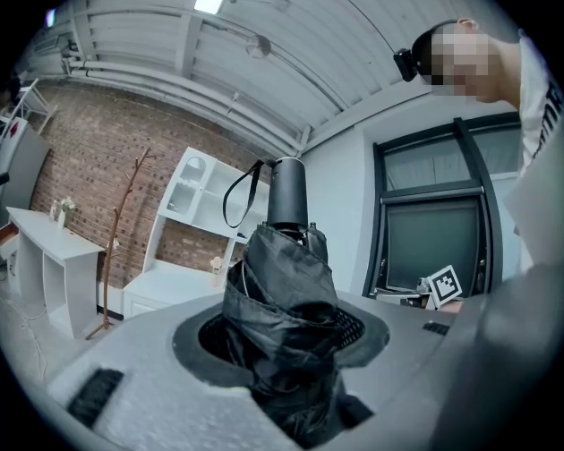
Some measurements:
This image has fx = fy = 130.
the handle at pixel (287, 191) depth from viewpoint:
105 millimetres.
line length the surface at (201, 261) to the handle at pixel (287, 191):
1542 millimetres.
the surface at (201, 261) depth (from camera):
1310 millimetres.
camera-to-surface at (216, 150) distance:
1402 millimetres.
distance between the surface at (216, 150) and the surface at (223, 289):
1536 millimetres.
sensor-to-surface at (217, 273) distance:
1162 millimetres.
